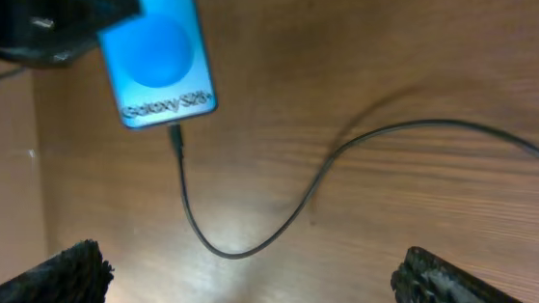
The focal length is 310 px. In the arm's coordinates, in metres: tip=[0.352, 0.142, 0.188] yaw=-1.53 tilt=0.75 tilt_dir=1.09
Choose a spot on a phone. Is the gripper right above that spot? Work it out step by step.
Phone: pixel (153, 48)
Spot straight below the gripper: (412, 174)
Gap right in the image: about -0.162 m
Gap up in the image: about 0.099 m
Image right, in the arm's axes = (cos(yaw), sin(yaw)) = (cos(-1.53), sin(-1.53)) = (0.041, -0.999)
Image up, in the arm's axes = (-sin(yaw), cos(yaw)) = (0.999, 0.041)
Move = gap right * image right + gap up * image up = -0.162 * (0.041, -0.999) + 0.099 * (0.999, 0.041) = (0.092, 0.166) m
Target = tip + move = (0.352, 0.142) + (0.092, 0.166) = (0.444, 0.308) m
Length of the move = sqrt(0.092^2 + 0.166^2) = 0.190 m
Lined up (within 0.02 m)? 0.190 >= 0.02, so no
